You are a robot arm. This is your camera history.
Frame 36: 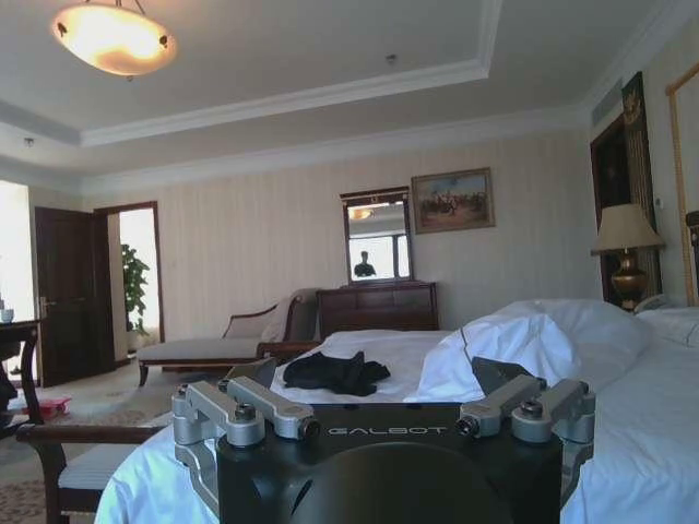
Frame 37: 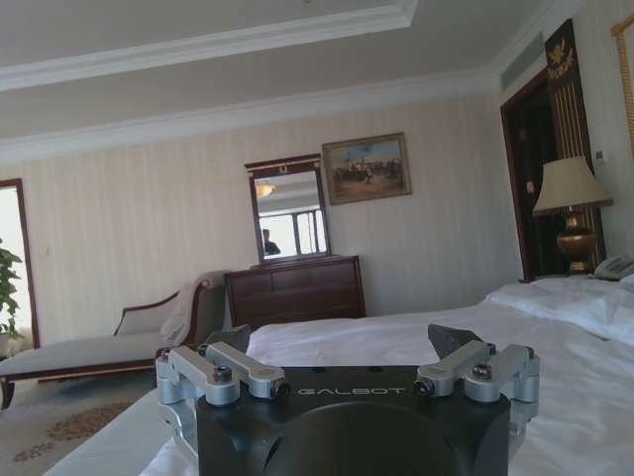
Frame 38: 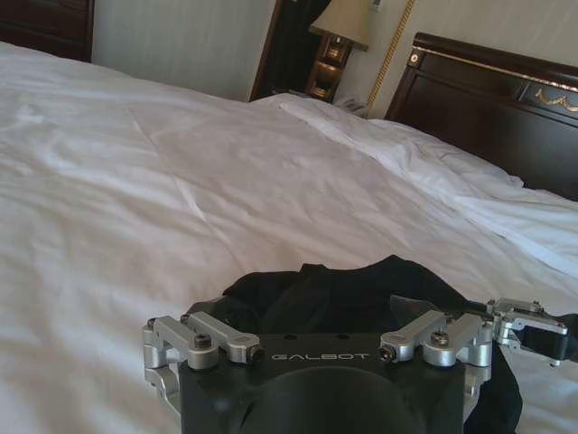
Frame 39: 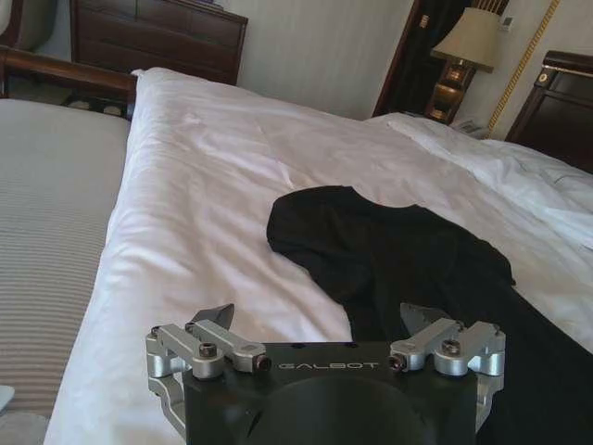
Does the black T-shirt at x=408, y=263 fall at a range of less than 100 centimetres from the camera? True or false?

true

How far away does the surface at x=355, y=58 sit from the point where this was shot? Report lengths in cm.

352 centimetres

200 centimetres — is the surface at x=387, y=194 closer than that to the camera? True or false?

true

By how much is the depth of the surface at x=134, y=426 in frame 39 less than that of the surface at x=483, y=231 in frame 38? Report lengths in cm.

67 centimetres

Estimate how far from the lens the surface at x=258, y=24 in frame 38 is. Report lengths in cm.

333 centimetres

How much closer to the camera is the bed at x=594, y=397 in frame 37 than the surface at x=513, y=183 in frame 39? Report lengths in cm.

48 centimetres

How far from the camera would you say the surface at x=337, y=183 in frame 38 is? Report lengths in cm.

88 centimetres

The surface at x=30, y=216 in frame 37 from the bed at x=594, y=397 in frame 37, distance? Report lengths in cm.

469 centimetres

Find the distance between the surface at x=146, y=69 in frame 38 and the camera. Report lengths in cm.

299 centimetres

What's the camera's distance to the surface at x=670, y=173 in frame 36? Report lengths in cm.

269 centimetres

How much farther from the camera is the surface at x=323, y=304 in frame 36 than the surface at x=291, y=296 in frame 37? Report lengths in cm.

90 centimetres

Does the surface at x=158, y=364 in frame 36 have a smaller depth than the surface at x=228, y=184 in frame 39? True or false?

false

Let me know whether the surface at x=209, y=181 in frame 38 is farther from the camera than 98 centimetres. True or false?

false

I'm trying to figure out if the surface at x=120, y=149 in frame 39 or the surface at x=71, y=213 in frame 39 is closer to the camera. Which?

the surface at x=71, y=213 in frame 39

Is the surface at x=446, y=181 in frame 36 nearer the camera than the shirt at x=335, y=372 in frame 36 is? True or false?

false

